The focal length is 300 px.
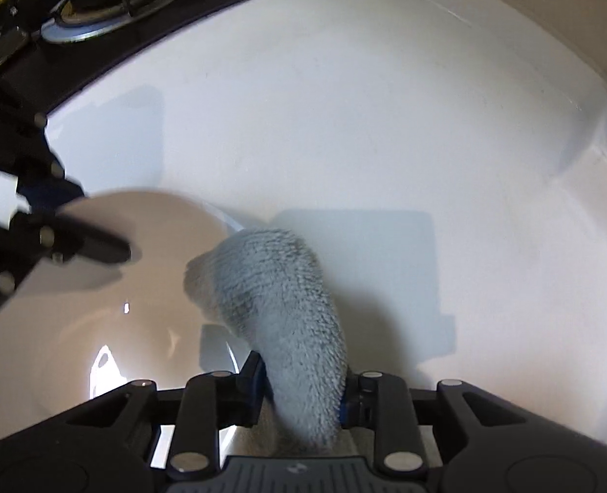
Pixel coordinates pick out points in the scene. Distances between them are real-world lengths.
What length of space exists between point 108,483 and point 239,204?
0.693 ft

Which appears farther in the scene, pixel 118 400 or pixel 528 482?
pixel 118 400

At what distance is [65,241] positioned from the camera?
0.12 metres

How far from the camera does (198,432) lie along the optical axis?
60mm

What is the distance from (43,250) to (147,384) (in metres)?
0.09

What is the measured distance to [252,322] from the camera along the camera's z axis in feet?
0.40

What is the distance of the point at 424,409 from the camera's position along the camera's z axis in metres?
0.08

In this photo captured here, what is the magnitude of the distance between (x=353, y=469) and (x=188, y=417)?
0.04 m

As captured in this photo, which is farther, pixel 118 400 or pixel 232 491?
pixel 118 400

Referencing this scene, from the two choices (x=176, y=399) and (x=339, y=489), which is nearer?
(x=339, y=489)

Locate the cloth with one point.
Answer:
[287,316]

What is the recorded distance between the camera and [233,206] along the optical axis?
0.766 feet

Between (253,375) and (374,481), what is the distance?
63 mm

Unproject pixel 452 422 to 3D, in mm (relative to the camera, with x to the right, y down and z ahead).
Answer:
(38, 44, 64)

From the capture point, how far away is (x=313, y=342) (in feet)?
0.35

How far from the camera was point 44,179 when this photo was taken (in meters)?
0.12

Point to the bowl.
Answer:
[62, 336]

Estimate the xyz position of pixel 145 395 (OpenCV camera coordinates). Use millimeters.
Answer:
(-44, 40, 72)

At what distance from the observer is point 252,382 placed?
0.317 feet
